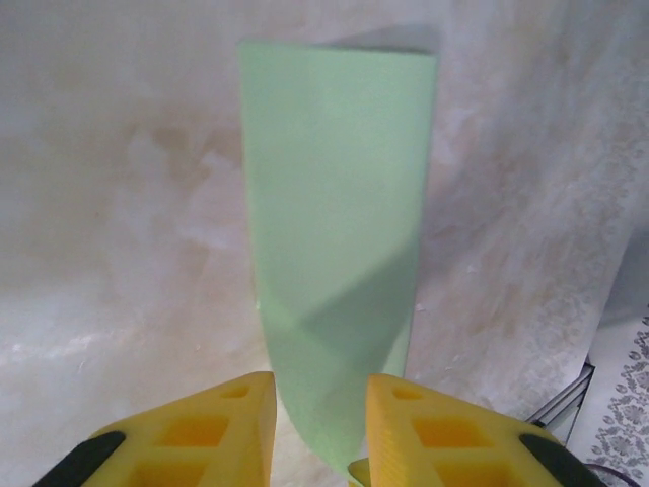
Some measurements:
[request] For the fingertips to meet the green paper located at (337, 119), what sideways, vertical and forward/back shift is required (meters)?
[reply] Right 0.006 meters / up 0.049 meters / forward 0.090 meters
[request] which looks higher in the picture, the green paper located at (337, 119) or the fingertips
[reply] The green paper located at (337, 119)
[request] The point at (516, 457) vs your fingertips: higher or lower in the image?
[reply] Lower
